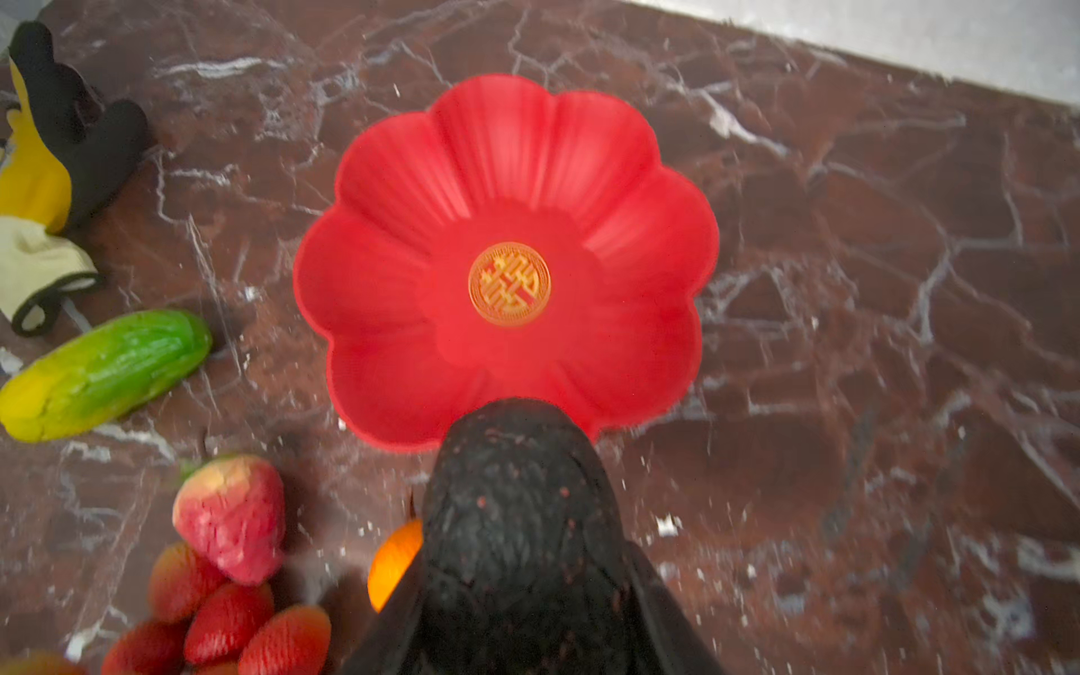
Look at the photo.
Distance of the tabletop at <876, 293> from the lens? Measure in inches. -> Relative to the camera, the tabletop at <876, 293> sits at a depth of 10.5 inches.
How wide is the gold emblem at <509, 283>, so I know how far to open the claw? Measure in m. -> The breadth of the gold emblem at <509, 283> is about 0.060 metres.
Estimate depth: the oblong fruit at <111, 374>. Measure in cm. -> The depth of the oblong fruit at <111, 374> is 23.8 centimetres.
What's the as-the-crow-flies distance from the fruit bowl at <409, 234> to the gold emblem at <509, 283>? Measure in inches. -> Measured in 3D, the distance from the fruit bowl at <409, 234> to the gold emblem at <509, 283> is 3.2 inches.
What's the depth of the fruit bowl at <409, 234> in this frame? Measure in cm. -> From the lens, the fruit bowl at <409, 234> is about 28.0 centimetres away.
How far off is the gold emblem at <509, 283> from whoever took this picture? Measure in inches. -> From the viewpoint of this photo, the gold emblem at <509, 283> is 11.0 inches away.
